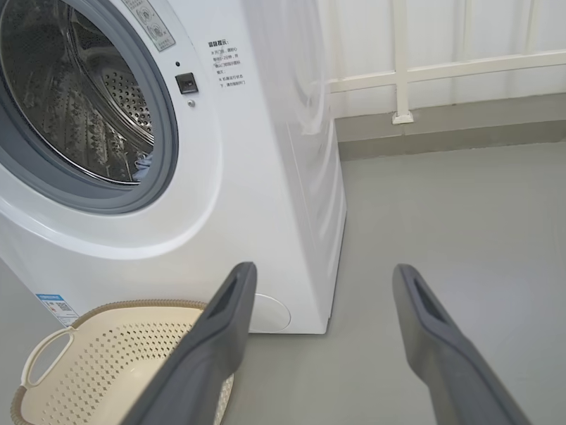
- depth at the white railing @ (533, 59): 105 cm
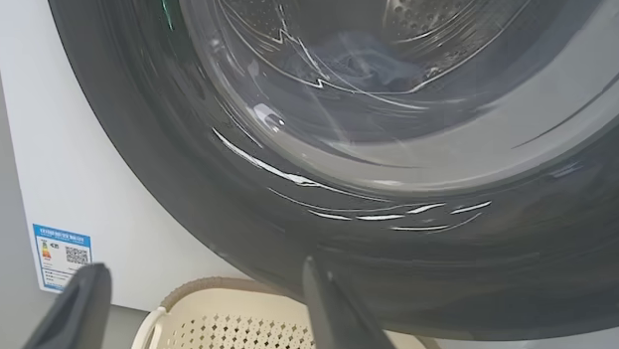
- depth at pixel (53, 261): 52 cm
